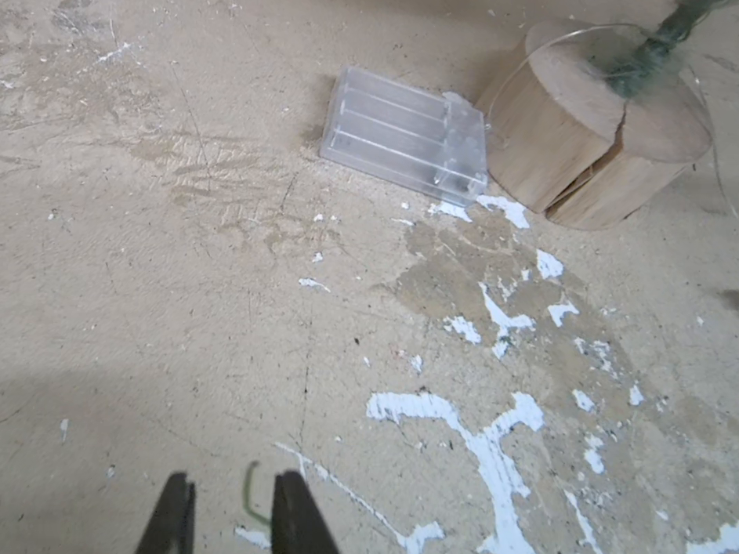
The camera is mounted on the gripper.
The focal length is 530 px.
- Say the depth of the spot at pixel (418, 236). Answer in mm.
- Depth: 255 millimeters.
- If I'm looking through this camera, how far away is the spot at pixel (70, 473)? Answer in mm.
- Maybe 151 millimeters.
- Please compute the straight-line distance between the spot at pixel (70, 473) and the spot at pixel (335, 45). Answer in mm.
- Close to 249 millimeters.
